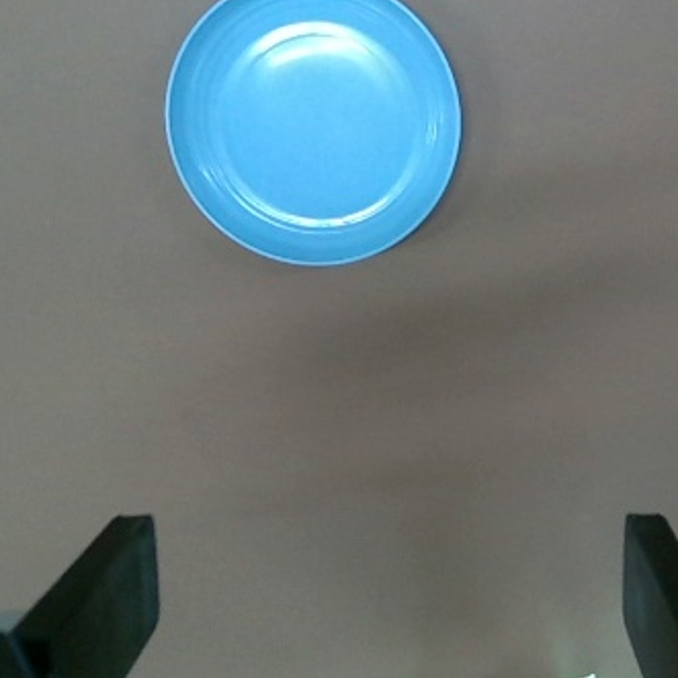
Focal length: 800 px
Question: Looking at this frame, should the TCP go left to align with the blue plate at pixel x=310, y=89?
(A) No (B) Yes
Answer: (B)

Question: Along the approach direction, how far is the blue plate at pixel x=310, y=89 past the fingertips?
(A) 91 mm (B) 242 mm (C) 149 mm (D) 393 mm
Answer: (D)

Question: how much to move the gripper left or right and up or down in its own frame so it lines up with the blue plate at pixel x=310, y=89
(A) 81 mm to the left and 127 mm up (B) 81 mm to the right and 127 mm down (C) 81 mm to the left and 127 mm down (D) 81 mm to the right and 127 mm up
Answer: (A)

